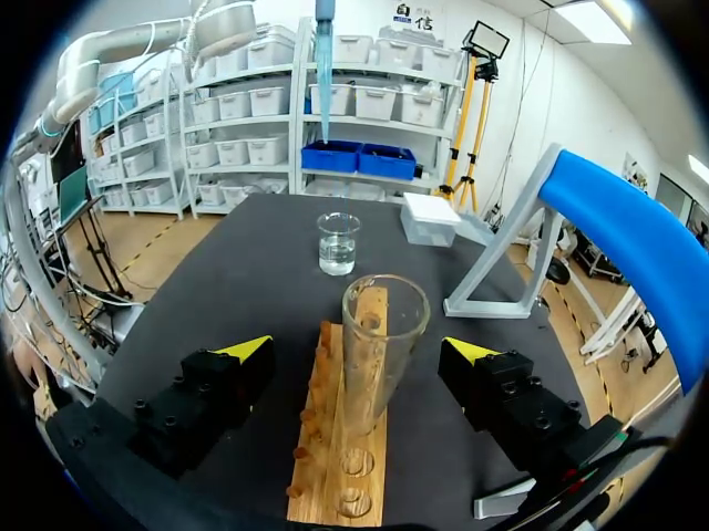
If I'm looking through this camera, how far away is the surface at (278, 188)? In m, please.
Around 1.896 meters
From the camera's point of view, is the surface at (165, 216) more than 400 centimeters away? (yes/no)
No
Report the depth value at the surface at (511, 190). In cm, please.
Around 213.2 centimeters
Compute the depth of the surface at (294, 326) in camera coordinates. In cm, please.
Around 28.4 centimeters
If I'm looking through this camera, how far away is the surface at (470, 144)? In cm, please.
Around 187.3 centimeters
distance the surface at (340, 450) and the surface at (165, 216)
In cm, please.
Around 302.0 centimeters
